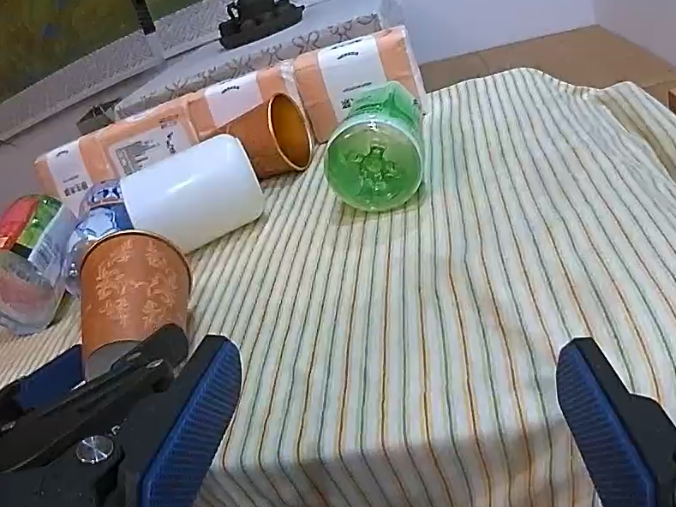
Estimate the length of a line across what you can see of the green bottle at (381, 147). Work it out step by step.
Physical size ≈ 6.1 cm
Opposite edges: (327, 147), (421, 147)
Size in the image = 421 - 327 = 94 px
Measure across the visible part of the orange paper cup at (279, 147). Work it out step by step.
Physical size ≈ 6.4 cm
Opposite edges: (255, 107), (293, 170)
Size in the image = √((293 - 255)² + (170 - 107)²) = 74 px
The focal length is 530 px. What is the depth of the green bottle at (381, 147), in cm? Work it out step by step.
Depth = focal length × physical size / size in the image = 530 × 6.1 / 94 = 34.4 cm
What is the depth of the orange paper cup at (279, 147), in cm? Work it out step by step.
Depth = focal length × physical size / size in the image = 530 × 6.4 / 74 = 45.8 cm
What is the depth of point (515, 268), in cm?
26.5
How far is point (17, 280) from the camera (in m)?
0.321
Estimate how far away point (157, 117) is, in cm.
49.1
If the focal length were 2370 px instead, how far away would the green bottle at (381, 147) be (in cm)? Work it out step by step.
Depth = focal length × physical size / size in the image = 2370 × 6.1 / 94 = 153.8 cm
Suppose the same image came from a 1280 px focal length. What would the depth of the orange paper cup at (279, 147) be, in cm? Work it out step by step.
Depth = focal length × physical size / size in the image = 1280 × 6.4 / 74 = 110.7 cm
